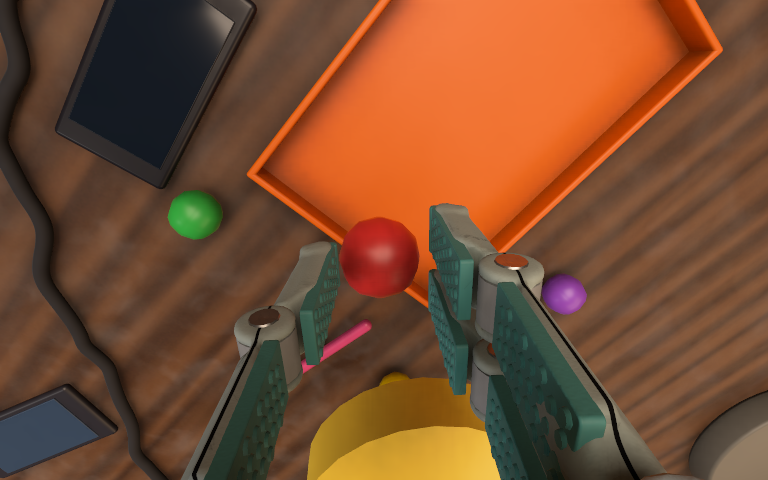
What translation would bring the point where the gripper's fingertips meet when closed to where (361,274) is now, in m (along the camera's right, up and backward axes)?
(-0.009, 0.002, -0.017)

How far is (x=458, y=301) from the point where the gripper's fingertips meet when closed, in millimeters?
37

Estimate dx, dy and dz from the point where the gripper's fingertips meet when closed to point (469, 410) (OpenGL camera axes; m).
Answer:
(0.032, -0.050, -0.014)

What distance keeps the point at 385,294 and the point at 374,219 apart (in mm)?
31

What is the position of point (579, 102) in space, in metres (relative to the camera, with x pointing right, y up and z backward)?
(0.137, 0.096, -0.264)

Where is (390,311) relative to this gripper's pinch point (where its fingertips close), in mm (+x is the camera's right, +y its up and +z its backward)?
(6, -49, -207)

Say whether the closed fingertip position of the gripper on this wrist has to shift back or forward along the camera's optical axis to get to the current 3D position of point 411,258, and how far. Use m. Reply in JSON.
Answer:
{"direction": "forward", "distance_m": 0.020}

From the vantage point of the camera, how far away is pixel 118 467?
38.7 cm

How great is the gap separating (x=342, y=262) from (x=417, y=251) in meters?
0.03

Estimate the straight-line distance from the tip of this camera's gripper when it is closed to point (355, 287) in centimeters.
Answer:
2.7

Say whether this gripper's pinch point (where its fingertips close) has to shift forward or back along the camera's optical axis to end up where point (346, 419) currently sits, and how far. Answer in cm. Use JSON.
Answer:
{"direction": "forward", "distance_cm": 1.9}

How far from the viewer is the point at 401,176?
0.28m

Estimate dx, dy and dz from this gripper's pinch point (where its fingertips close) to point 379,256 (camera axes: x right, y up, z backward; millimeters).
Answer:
(-2, 9, -14)

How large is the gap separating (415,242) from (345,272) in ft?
0.10

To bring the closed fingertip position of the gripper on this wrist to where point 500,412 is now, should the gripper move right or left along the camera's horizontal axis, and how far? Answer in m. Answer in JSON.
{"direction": "right", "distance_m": 0.026}

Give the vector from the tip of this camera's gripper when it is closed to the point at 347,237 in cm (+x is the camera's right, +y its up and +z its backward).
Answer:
(-1.5, 1.6, -2.4)

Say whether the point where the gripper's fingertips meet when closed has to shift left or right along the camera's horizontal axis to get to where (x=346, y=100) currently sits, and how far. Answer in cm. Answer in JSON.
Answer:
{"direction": "left", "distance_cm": 2.5}

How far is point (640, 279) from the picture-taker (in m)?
0.35

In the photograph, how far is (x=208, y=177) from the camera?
0.891 feet

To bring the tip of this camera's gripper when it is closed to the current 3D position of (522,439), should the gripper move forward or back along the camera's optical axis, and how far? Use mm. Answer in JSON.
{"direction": "back", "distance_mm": 53}
